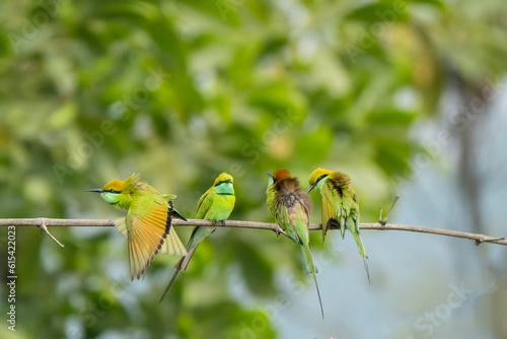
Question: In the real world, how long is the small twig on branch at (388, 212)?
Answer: ~4.0 cm

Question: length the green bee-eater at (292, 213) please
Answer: ~19.4 cm

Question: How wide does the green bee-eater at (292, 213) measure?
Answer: ~4.7 cm

